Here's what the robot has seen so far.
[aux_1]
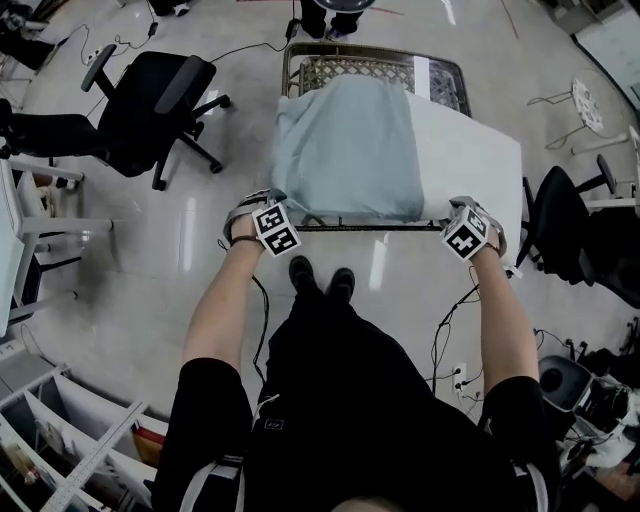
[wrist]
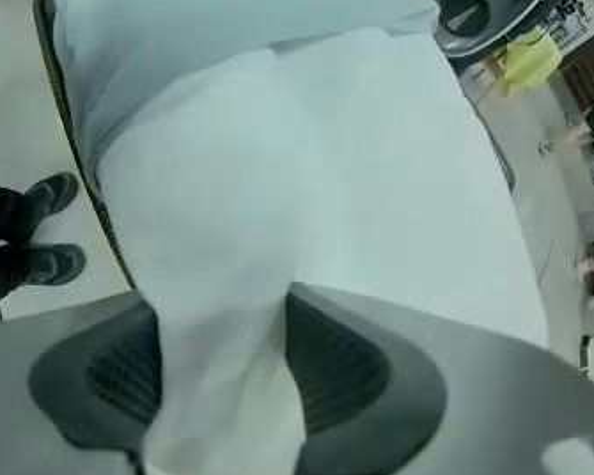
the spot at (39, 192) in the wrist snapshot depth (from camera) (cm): 57
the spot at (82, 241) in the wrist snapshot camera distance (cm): 70
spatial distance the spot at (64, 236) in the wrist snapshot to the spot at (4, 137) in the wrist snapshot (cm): 47
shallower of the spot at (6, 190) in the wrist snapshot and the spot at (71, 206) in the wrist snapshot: spot at (6, 190) in the wrist snapshot
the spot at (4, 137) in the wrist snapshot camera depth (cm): 56
